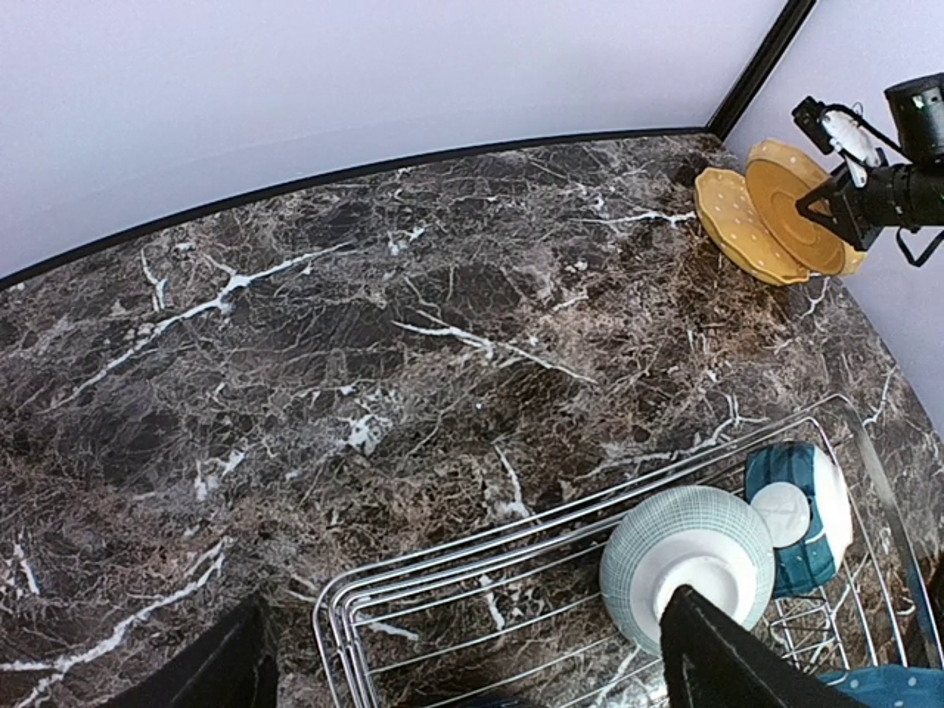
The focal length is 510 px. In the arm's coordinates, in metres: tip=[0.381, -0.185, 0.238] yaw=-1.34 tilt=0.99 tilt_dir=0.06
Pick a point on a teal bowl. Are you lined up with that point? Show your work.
Teal bowl: pixel (699, 537)
Going straight down, the gripper lands at: (382, 632)
Error right in the picture ≈ 0.155 m
Error up in the picture ≈ 0.040 m
Picture right, in the arm's axes = (cos(yaw), sin(yaw)) = (cos(-1.34), sin(-1.34)) = (0.229, -0.973)
Picture up, in the arm's axes = (-sin(yaw), cos(yaw)) = (0.973, 0.229)
Move = error right × picture right + error up × picture up = 0.155 × (0.229, -0.973) + 0.040 × (0.973, 0.229) = (0.074, -0.142) m
New position = tip + move = (0.381, -0.185) + (0.074, -0.142) = (0.455, -0.327) m
Length of the move = √(0.074² + (-0.142)²) = 0.160 m
Lined up (within 0.02 m)? 0.160 ≥ 0.02, so no
